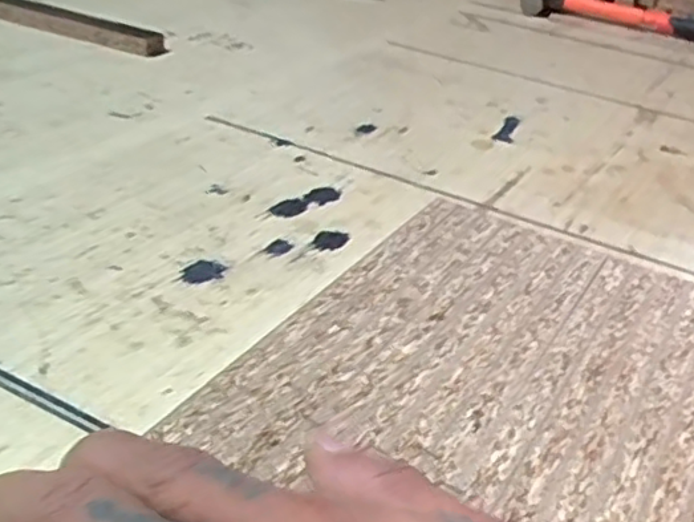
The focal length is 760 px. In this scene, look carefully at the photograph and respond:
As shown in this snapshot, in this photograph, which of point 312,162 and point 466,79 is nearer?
point 312,162

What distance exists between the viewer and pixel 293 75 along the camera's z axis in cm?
56.1

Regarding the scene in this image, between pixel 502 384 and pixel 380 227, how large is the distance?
14.5cm

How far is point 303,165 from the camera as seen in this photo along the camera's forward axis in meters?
0.437

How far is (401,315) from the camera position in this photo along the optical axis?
28.4cm

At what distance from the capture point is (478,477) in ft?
0.711

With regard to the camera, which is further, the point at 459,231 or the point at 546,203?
the point at 546,203

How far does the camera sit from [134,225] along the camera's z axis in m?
0.365

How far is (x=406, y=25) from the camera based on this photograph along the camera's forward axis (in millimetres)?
715

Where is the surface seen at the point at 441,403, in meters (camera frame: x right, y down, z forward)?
(0.031, 0.046, 0.243)

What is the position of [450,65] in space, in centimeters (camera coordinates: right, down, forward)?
(8.5, -15.7, 62.5)

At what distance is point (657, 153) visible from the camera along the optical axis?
1.635ft

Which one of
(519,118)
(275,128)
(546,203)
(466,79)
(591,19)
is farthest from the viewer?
(591,19)

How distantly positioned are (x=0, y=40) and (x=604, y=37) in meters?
0.539

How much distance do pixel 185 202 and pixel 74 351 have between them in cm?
12.1

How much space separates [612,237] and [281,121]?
0.219 m

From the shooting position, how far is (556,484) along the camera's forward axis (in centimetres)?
21.6

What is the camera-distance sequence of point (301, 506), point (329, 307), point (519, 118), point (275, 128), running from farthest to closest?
1. point (519, 118)
2. point (275, 128)
3. point (329, 307)
4. point (301, 506)

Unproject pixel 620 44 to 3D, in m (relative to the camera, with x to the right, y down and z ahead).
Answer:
(0.270, -0.212, 0.747)

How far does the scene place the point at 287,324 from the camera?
0.896 ft

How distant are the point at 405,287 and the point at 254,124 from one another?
0.223m

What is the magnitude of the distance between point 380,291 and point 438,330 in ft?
0.102

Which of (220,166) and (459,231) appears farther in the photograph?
(220,166)
